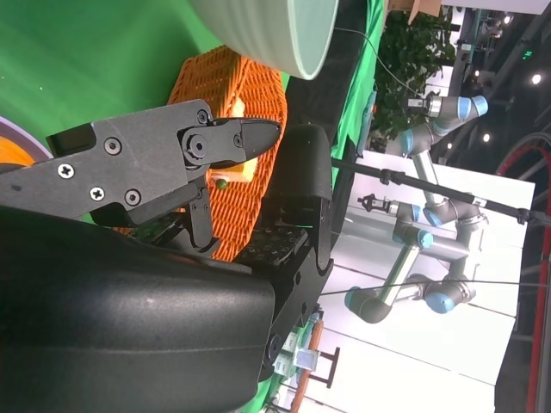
1. How far back from the lens is the surface at (150, 178)? Measure in centimeters.
about 9.8 cm
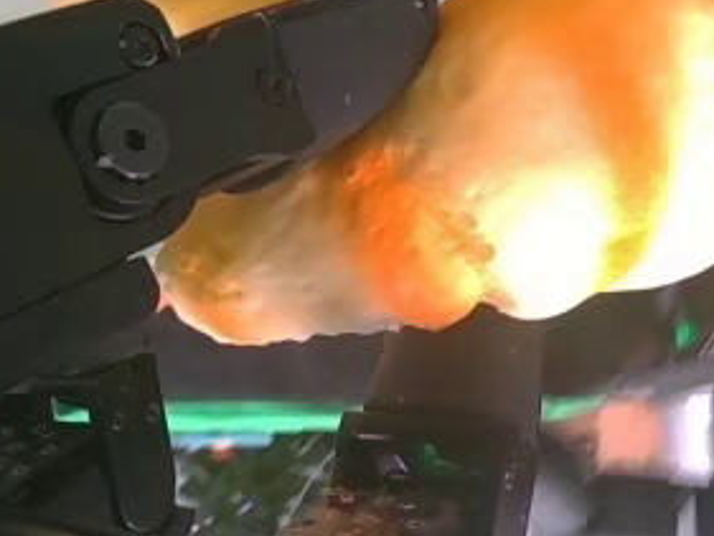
2. How far back from the lens is the surface at (494, 148)? Measure in centimeters.
about 11.2 cm
